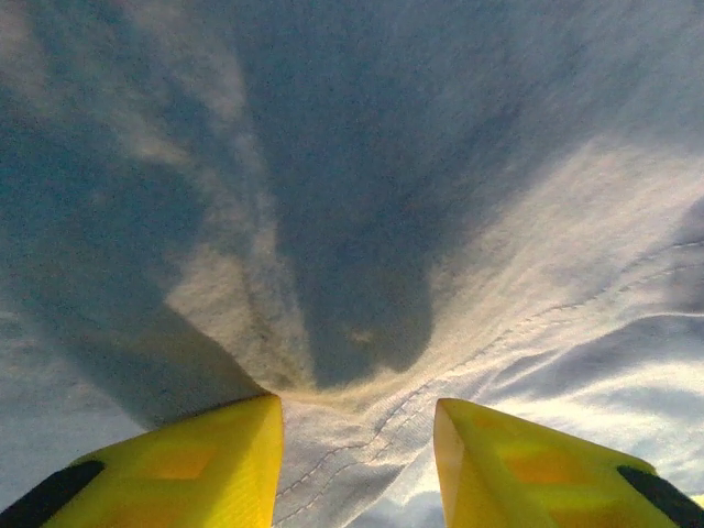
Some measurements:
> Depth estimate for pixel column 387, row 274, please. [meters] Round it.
0.08 meters
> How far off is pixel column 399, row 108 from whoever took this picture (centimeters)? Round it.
7 centimeters
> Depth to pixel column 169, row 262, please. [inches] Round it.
3 inches
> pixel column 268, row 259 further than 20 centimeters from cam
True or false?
false
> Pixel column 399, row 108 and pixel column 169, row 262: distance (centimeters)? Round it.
5 centimeters
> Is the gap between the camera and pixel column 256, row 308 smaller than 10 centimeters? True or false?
true
